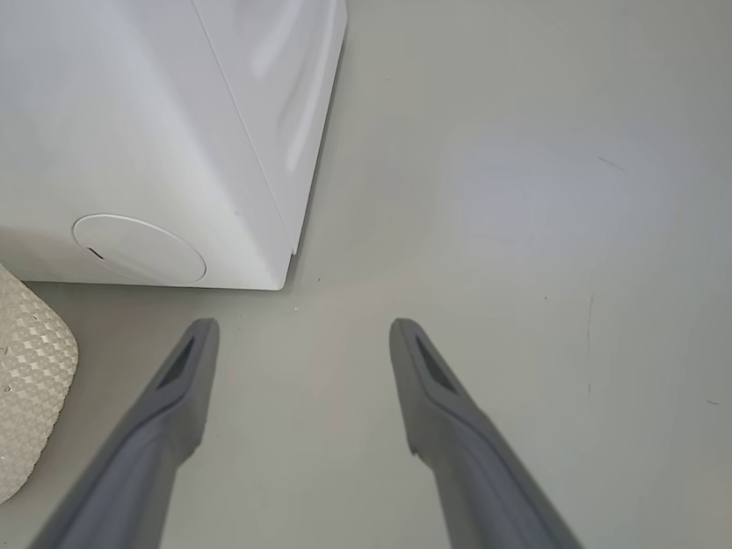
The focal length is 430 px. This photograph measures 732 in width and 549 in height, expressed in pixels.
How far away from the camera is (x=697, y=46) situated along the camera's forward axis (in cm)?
47.7

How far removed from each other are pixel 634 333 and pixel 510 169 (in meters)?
0.172

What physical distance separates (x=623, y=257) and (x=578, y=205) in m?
0.056

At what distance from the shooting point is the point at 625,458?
0.288 m

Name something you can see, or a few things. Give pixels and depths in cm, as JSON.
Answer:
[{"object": "washing machine", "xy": [79, 78], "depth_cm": 18.0}]

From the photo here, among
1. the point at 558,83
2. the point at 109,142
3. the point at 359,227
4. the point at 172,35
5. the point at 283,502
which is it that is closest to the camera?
the point at 172,35

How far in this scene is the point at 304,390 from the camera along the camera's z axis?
1.080ft

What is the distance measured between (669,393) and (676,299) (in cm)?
7.1

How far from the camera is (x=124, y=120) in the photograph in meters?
0.201

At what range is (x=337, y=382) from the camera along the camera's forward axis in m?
0.330

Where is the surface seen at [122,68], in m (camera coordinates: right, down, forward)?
(-0.108, -0.093, 0.174)

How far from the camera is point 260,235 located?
30.2 cm

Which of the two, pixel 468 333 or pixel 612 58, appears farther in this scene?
pixel 612 58

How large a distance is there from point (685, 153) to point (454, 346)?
0.269 metres

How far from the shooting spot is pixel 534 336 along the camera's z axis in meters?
0.335

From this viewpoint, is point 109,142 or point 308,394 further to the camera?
point 308,394

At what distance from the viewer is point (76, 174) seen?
241 millimetres

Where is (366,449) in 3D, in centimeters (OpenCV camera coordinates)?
(-0.1, 11.9, 30.3)
